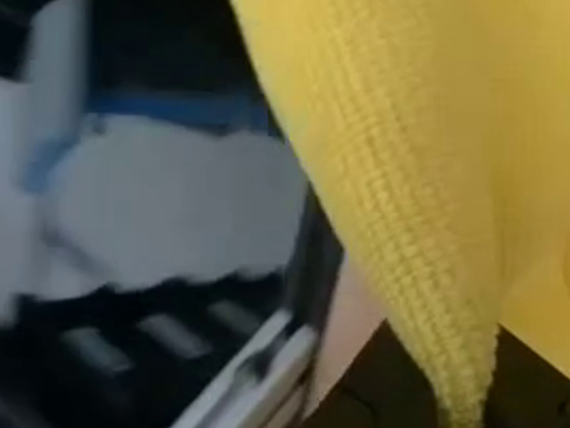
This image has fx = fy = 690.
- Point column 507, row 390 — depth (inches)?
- 2.9 in.
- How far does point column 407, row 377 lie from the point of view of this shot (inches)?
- 3.0 in.
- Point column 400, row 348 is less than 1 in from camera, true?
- No.
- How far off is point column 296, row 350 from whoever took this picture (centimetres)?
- 22.5 cm.
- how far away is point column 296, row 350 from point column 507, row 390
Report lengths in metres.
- 0.156 m.
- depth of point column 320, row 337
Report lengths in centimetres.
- 21.9 cm.
